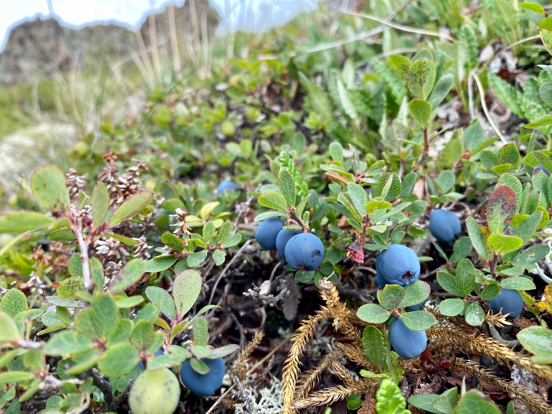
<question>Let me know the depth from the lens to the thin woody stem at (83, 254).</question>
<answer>It's roughly 3.3 inches from the lens.</answer>
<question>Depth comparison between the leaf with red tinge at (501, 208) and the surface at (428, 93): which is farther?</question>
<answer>I think the surface at (428, 93).</answer>
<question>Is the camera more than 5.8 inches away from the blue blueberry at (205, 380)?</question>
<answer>no</answer>
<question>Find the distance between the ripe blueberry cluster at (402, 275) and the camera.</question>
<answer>The camera is 3.9 inches from the ripe blueberry cluster at (402, 275).</answer>
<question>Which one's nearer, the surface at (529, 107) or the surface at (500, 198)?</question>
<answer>The surface at (500, 198), I think.</answer>
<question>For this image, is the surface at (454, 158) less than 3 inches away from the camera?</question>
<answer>no</answer>
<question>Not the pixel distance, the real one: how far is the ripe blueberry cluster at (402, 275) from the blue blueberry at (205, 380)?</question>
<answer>Roughly 2.0 inches in a straight line.</answer>
